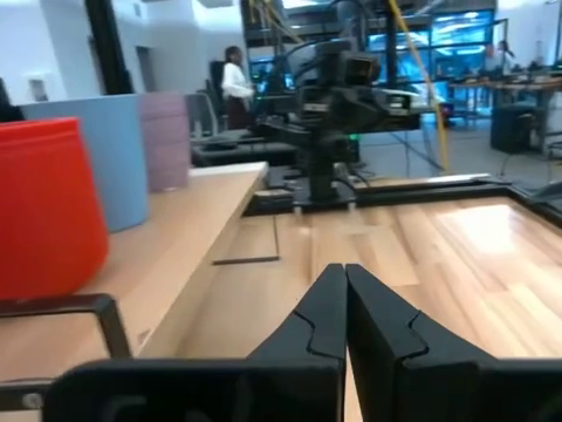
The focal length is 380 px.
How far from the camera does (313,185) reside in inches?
29.71

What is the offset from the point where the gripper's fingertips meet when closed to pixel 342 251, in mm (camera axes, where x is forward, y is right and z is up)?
(463, 74, -42)

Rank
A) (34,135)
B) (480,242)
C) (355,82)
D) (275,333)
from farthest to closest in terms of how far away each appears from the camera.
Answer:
(355,82) → (480,242) → (34,135) → (275,333)

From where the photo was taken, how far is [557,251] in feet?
1.59

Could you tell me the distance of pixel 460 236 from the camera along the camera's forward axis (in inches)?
22.49

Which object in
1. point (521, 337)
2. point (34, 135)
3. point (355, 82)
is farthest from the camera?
point (355, 82)

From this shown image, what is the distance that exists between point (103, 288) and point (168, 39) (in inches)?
217.02

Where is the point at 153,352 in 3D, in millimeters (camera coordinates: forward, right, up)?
(178, -58, -65)

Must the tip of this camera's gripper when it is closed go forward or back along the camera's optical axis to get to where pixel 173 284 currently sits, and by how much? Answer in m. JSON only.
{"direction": "forward", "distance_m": 0.114}

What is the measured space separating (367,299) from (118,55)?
2.505ft

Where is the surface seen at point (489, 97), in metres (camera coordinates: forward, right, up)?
(4.874, 2.819, 1.525)

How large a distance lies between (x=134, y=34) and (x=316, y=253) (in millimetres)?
5379

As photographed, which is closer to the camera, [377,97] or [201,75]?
[377,97]

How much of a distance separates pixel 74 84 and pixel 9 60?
1.837ft

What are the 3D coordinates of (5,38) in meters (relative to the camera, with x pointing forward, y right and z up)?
(3.928, -2.673, 1.685)

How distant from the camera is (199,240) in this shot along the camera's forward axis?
11.17 inches

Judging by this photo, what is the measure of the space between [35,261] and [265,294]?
306 millimetres

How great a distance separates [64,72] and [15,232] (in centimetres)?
480.4

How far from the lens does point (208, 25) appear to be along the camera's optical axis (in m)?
5.05

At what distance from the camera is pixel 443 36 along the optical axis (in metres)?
4.83

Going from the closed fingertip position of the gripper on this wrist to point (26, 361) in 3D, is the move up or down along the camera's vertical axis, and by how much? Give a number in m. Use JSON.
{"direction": "down", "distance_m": 0.042}

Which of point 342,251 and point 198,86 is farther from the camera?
point 198,86

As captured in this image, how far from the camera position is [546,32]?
4.22 meters

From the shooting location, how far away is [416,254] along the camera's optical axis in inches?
20.83

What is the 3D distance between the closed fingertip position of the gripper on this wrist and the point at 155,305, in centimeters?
13.1

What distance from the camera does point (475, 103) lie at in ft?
16.32

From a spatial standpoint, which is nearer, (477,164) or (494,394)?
(494,394)
